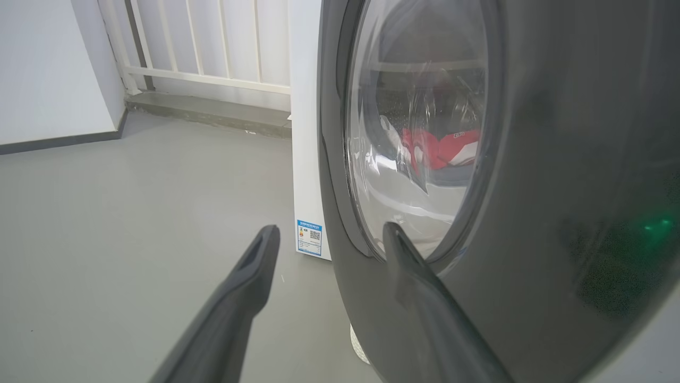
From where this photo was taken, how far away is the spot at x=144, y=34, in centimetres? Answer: 109.3 centimetres.
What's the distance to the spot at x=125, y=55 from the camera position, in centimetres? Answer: 111.2 centimetres.
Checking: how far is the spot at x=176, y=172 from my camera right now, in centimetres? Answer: 86.9 centimetres.
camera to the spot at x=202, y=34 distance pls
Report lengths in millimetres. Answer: 1065 millimetres.
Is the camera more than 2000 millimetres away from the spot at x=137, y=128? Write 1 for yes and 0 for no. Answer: 0
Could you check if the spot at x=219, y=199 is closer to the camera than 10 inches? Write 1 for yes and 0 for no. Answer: 0
